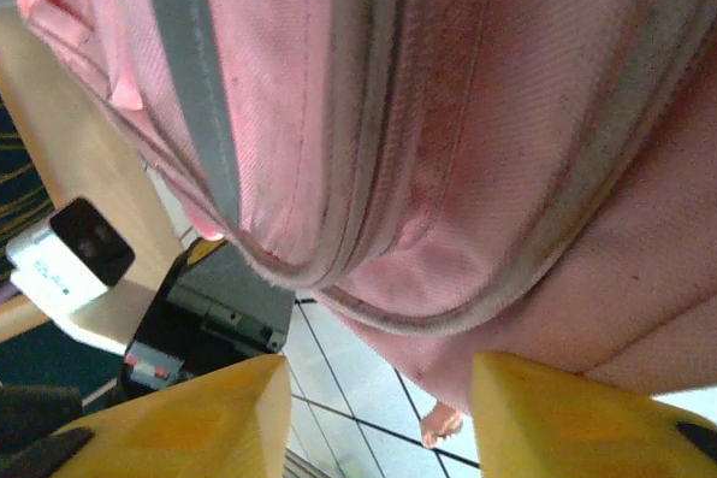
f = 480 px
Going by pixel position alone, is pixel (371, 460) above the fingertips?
no
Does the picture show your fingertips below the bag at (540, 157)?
yes
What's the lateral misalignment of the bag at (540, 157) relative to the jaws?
right 2.0 cm
